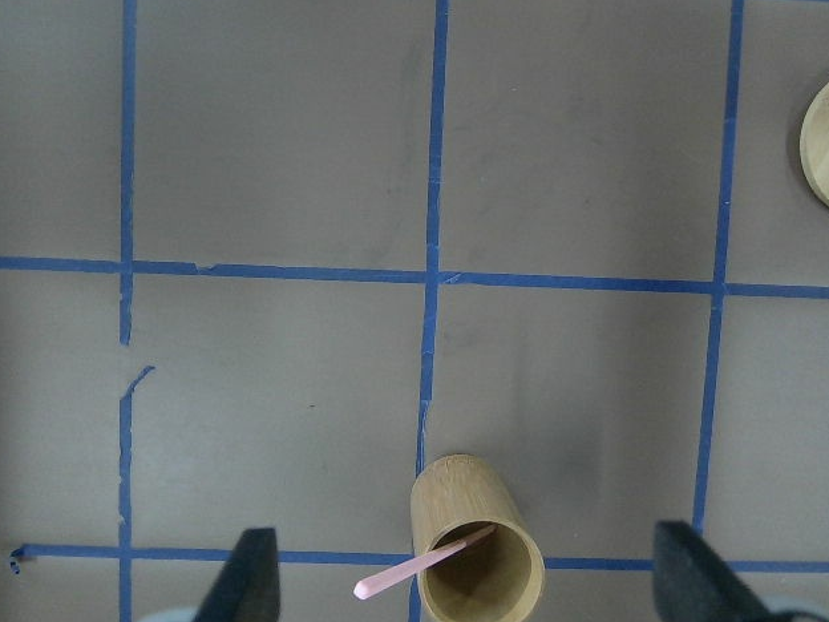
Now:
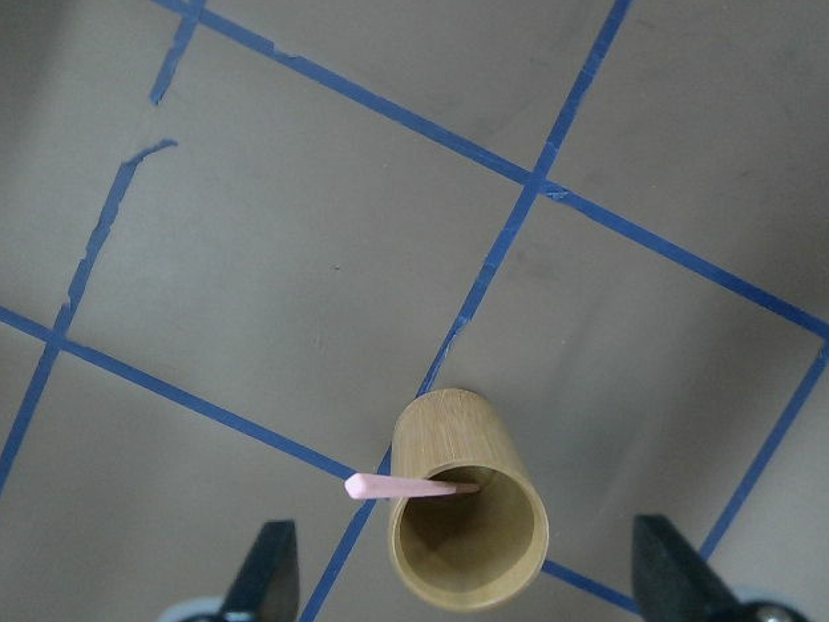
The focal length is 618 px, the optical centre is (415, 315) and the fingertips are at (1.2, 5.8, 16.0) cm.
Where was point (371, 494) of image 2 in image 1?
[377, 590]
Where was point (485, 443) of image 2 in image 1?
[468, 501]
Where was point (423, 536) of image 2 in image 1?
[459, 587]
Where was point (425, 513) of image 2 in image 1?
[457, 566]
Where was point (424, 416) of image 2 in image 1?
[423, 493]
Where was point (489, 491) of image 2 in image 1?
[498, 529]
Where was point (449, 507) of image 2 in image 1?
[474, 552]
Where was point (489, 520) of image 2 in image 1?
[506, 552]
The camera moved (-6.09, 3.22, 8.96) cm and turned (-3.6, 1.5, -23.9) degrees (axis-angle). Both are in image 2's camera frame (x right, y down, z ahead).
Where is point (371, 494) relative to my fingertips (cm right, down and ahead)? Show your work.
Match in image 1: (377, 590)
Lens distortion: small
Without the rotation = (377, 590) rotated by (3.6, -1.5, 23.9) degrees = (264, 506)
Parallax in x = 264 - 371 = -107 px
Pixels from centre = 264 - 415 = -151 px
Depth = (focal length × move right - pixels from centre × move ahead) / parallax = (618 × (-6.09) - (-151) × 8.96) / (-107) = (-3763.62 - (-1352.96)) / (-107) = -2410.66 / (-107) = 22.5 cm
Right of the camera = (x - centre x) × depth / focal length = (371 - 415) × 22.5 / 618 = -1.6 cm
Down from the camera = (y - centre y) × depth / focal length = (494 - 315) × 22.5 / 618 = 6.5 cm
Offset = (right, down, depth) - fingertips = (-1.6, 6.5, 22.5) - (1.2, 5.8, 16.0) = (-2.8, 0.7, 6.5) cm
Would the fingertips close on that exact spot? no
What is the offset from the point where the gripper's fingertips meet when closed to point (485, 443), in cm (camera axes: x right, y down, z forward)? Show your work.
Match in image 1: (468, 501)
Lens distortion: small
Without the rotation = (468, 501) rotated by (3.6, -1.5, 23.9) degrees = (381, 462)
Parallax in x = 381 - 485 = -104 px
Pixels from centre = 381 - 415 = -34 px
Depth = (focal length × move right - pixels from centre × move ahead) / parallax = (618 × (-6.09) - (-34) × 8.96) / (-104) = (-3763.62 - (-304.64)) / (-104) = -3458.98 / (-104) = 33.3 cm
Right of the camera = (x - centre x) × depth / focal length = (485 - 415) × 33.3 / 618 = 3.8 cm
Down from the camera = (y - centre y) × depth / focal length = (443 - 315) × 33.3 / 618 = 6.9 cm
Offset = (right, down, depth) - fingertips = (3.8, 6.9, 33.3) - (1.2, 5.8, 16.0) = (2.6, 1.1, 17.3) cm
Would the fingertips close on that exact spot? no
